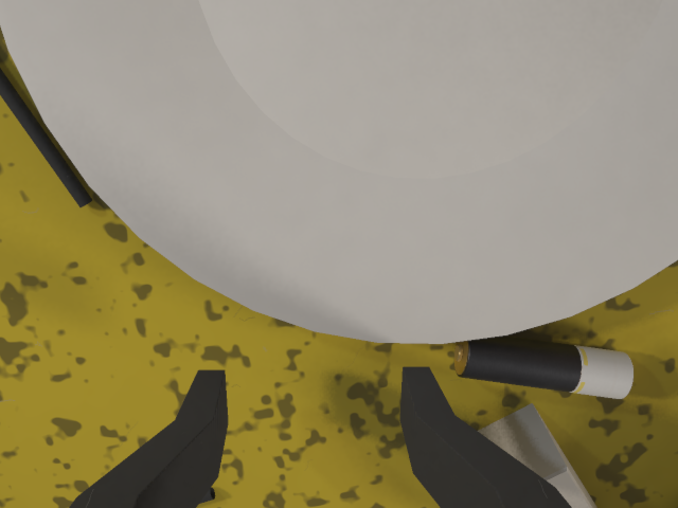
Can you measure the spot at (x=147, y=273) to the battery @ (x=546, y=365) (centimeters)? 12.0 centimeters
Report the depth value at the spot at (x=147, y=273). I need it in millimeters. Looks like 182 millimeters.
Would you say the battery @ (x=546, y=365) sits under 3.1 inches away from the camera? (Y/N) N
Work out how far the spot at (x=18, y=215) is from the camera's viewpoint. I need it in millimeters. About 174 millimeters.
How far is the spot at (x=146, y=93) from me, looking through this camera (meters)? I'd estimate 0.153 meters.
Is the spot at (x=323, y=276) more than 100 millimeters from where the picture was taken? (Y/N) Y
